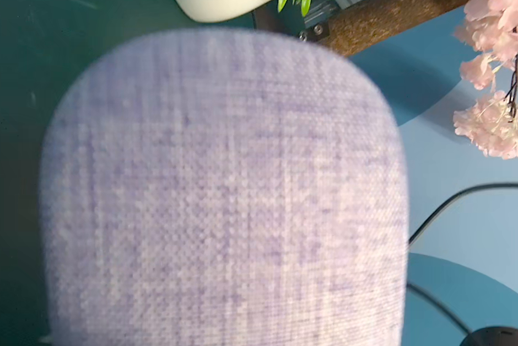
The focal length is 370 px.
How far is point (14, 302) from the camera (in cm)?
17.7
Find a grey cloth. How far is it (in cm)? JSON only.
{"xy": [227, 205], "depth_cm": 5.6}
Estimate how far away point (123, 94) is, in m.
0.054
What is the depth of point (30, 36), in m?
0.204
